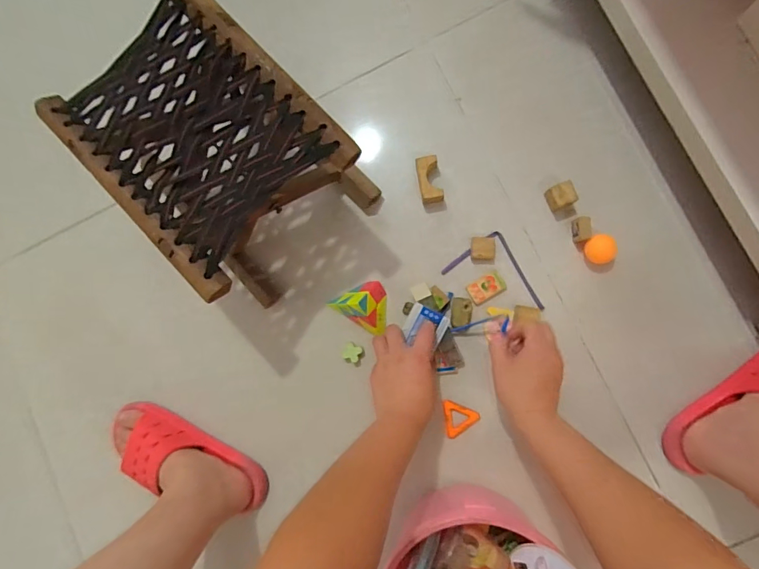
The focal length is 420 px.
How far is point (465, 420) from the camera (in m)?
0.585
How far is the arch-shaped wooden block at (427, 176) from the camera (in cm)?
60.3
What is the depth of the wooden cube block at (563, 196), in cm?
58.2
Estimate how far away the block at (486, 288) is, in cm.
60.0
